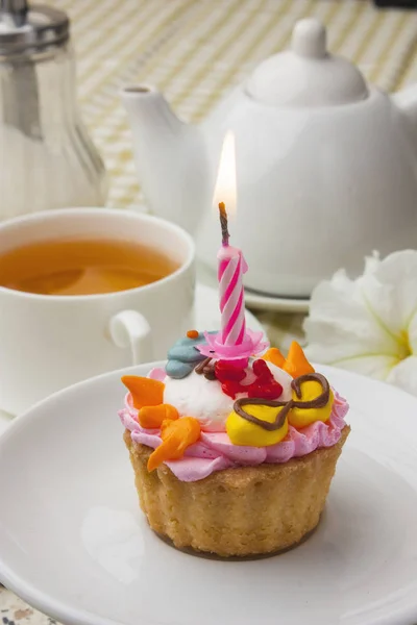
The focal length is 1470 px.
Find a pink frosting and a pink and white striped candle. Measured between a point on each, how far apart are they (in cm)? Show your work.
Pink frosting: at (238, 454), depth ≈ 45.3 cm
Pink and white striped candle: at (230, 288), depth ≈ 45.7 cm
Offset in the image plane ≈ 5.1 cm
Depth offset = 45.7 - 45.3 = 0.4 cm
Total distance = √(offset in the image plane² + depth offset²) = √(5.1² + 0.4²) = 5.1 cm
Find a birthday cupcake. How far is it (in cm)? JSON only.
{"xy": [231, 438], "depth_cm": 45.0}
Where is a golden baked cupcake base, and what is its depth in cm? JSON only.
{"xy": [237, 502], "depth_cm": 46.3}
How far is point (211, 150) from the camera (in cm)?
68.6
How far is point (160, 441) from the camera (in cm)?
45.9
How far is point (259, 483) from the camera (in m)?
0.46
